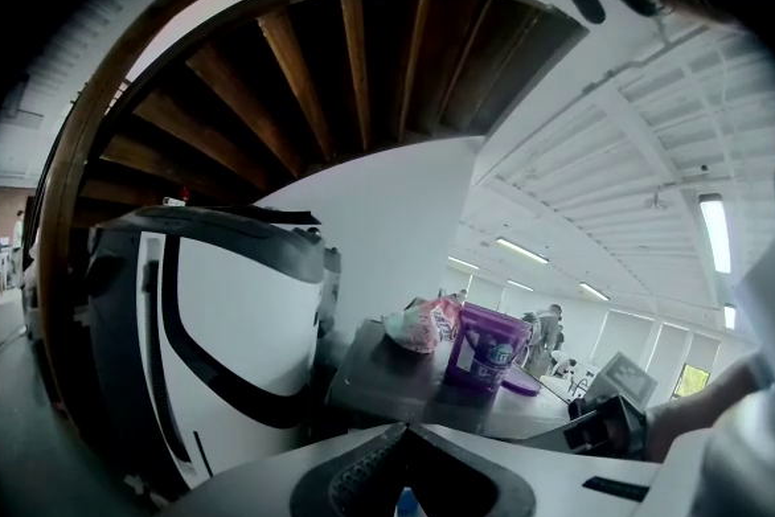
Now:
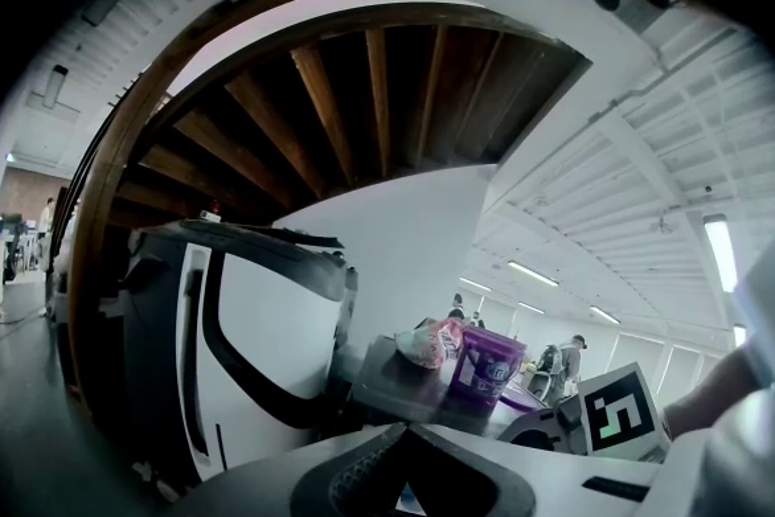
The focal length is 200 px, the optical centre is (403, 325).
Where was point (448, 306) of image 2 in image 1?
[437, 285]
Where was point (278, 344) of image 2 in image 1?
[248, 337]
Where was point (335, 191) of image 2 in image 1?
[312, 168]
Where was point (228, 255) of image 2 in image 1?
[183, 240]
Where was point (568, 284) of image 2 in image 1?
[557, 261]
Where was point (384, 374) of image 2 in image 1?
[372, 363]
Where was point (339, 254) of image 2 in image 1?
[314, 230]
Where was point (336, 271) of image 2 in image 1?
[311, 249]
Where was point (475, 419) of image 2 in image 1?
[474, 412]
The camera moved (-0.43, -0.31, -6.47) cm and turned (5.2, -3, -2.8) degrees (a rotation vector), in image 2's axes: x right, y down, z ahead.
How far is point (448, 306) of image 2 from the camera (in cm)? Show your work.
Same point in image 1: (437, 285)
Lens distortion: small
Without the rotation = (437, 285) rotated by (-5.2, 3, 2.8) degrees = (449, 305)
Disparity in x = 449 - 448 = 1 px, too small to triangulate
Estimated depth ≈ 178.6 cm
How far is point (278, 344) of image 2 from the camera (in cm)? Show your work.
Same point in image 1: (248, 337)
Lens distortion: too large to triangulate
Estimated depth ≈ 42.7 cm
